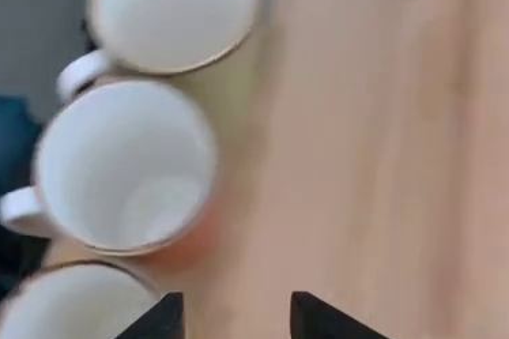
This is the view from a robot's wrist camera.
Counting pixel rows from the top of the image, which of the orange-rimmed mug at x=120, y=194 or the handle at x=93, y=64 has the higher row index? The orange-rimmed mug.
Would cropping away the left half of this picture keep the handle in view? No.
Which half of the frame is the better place to drop a tool that must not touch the handle, left or right? Right.
